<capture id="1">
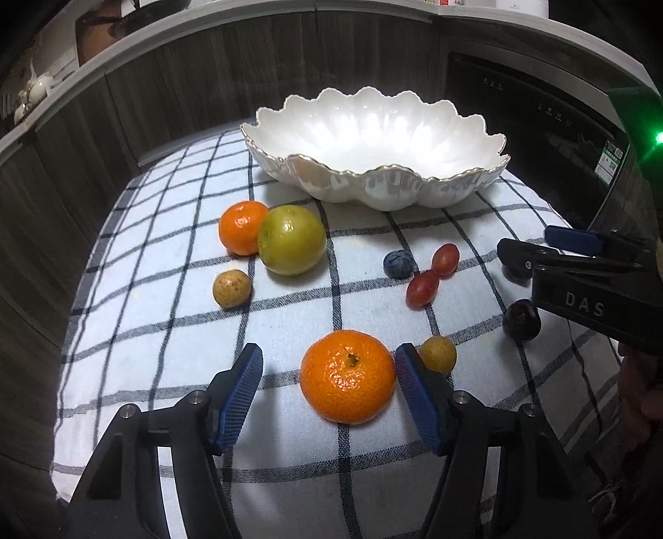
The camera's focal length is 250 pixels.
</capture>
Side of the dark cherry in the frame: right.
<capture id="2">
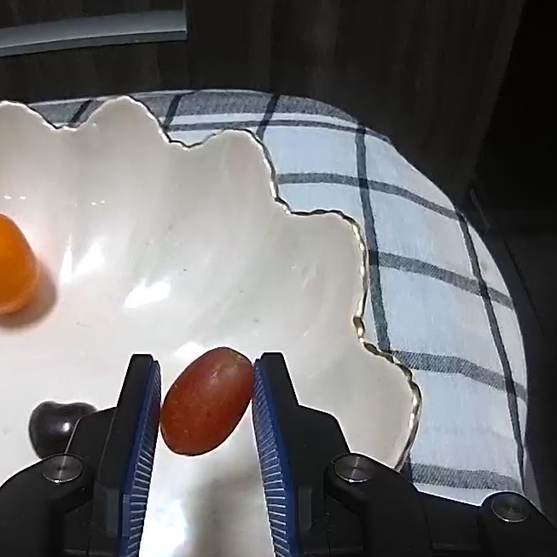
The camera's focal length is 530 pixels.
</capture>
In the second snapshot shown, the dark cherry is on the left.
